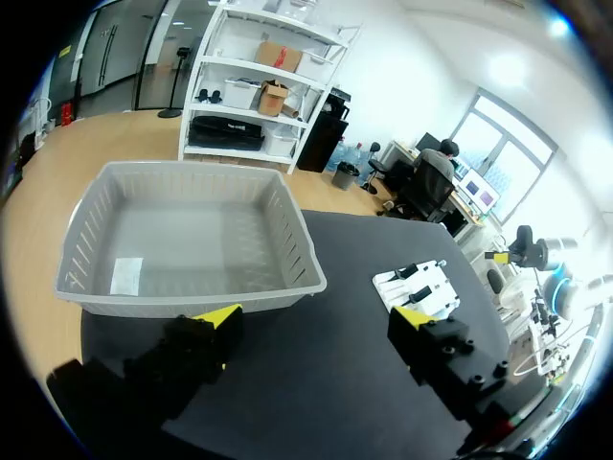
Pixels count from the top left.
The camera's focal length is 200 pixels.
Q: Which has more distance from the camera: the surface at column 348, row 72 or the gray box at pixel column 183, row 288?
A: The surface at column 348, row 72.
Q: Compute the norm of the vector from the gray box at pixel column 183, row 288 to the surface at column 348, row 72. Don't use digits.
A: Ninety-two inches.
Q: From this vantage point, how far off is the surface at column 387, row 394? Don't use digits.
A: Eight inches.
